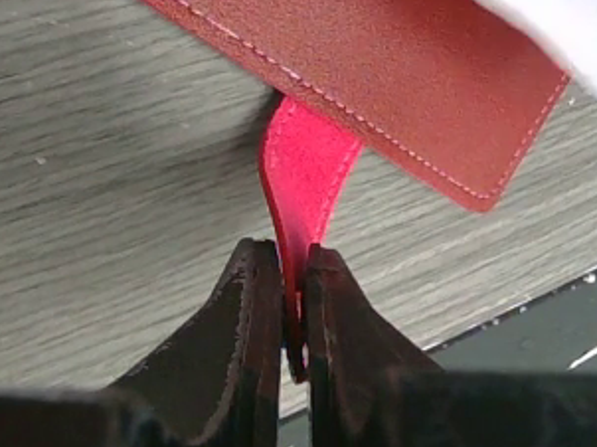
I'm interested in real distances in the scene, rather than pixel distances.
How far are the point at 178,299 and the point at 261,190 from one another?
29 millimetres

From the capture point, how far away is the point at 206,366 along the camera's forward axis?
0.285 ft

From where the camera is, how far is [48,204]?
0.143 meters

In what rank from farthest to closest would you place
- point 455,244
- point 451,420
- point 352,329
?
point 455,244 > point 352,329 > point 451,420

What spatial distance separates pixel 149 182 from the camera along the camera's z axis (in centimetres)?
15.1

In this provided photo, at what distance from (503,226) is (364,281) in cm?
4.3

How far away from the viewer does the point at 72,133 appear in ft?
0.459

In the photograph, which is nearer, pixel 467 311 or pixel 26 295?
pixel 26 295

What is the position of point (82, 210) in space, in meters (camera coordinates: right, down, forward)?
(-0.041, -0.003, 0.147)

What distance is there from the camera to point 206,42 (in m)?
0.143

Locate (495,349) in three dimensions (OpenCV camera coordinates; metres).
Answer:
(0.056, 0.035, 0.223)

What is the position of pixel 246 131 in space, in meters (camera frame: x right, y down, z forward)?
(-0.011, -0.019, 0.157)

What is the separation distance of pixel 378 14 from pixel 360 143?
0.027m

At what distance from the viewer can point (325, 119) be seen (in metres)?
0.158

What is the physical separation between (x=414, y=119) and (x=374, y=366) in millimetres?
90

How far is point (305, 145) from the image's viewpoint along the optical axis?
15.9cm

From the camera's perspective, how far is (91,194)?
0.147 m

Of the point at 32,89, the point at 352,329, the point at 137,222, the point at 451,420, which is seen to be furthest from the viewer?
the point at 137,222

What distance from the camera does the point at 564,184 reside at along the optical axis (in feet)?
0.690

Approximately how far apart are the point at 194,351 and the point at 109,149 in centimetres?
6.4

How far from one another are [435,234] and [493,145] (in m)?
0.028

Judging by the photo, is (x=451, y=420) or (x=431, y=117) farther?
(x=431, y=117)

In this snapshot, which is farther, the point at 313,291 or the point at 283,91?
the point at 283,91
